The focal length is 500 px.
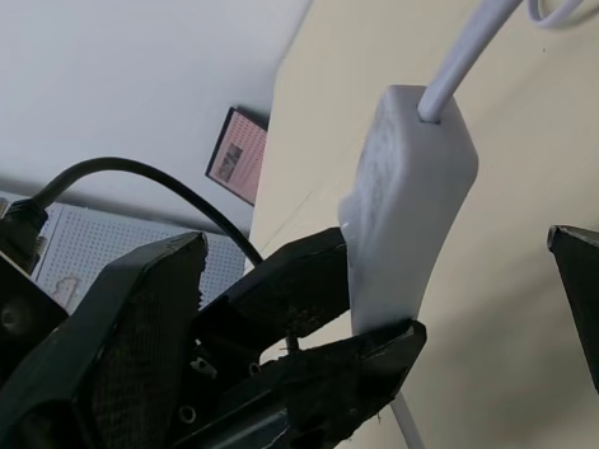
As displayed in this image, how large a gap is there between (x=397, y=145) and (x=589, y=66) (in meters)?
0.130

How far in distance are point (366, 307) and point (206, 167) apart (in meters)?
0.831

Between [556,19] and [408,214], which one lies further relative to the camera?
[556,19]

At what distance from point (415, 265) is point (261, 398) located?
0.042 metres

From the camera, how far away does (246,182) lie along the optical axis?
0.873m

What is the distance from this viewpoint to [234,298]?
140 millimetres

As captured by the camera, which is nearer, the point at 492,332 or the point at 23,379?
the point at 23,379

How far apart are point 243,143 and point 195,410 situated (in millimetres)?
722

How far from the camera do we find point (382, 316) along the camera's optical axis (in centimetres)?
10.6

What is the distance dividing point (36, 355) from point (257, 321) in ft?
0.276

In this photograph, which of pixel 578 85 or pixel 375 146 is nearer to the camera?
pixel 375 146

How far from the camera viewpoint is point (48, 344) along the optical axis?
0.210 ft

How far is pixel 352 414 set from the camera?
108mm

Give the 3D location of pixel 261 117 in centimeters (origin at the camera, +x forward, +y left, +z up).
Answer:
(80.8, 6.1, 17.3)

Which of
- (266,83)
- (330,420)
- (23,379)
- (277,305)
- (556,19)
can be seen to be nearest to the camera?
(23,379)

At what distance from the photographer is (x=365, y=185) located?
99 mm

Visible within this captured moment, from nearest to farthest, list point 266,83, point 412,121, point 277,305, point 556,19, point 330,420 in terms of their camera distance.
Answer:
point 412,121 < point 330,420 < point 277,305 < point 556,19 < point 266,83

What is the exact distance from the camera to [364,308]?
106 mm

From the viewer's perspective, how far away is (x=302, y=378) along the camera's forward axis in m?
0.102

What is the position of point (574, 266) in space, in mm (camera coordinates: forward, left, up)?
(90, -51, -8)

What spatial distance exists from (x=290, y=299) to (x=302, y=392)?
41 millimetres

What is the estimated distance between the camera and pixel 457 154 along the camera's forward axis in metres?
0.079

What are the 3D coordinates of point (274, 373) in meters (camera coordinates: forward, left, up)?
(0.107, 0.005, -0.031)
